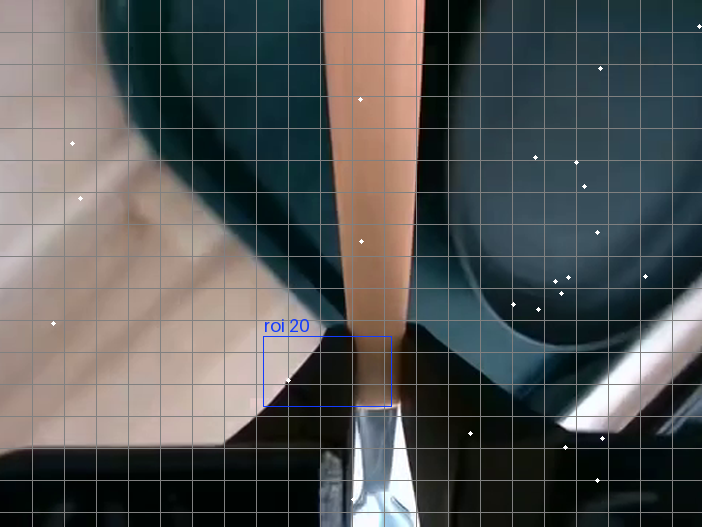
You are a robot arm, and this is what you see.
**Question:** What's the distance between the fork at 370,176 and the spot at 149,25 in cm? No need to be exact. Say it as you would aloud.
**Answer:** Twelve centimetres.

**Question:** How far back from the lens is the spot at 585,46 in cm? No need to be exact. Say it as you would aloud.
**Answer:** Twenty-four centimetres.

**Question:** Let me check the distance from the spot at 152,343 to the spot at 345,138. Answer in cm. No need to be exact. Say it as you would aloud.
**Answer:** Sixteen centimetres.

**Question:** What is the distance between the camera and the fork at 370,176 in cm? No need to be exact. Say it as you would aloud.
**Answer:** Eight centimetres.

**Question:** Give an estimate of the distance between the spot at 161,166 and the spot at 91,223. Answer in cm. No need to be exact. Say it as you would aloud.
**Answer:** Three centimetres.

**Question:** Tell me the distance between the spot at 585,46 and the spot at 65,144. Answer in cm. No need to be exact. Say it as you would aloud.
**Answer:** Twenty-four centimetres.

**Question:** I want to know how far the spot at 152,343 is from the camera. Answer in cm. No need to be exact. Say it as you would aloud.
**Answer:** Twenty centimetres.

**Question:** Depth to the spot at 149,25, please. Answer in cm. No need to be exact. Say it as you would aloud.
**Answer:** Fifteen centimetres.

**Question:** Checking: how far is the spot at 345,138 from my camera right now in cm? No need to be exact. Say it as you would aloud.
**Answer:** Seven centimetres.

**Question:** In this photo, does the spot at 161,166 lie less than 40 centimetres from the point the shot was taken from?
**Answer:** Yep.

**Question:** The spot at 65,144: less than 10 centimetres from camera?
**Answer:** Nope.

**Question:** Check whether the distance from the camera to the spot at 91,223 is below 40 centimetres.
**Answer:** Yep.

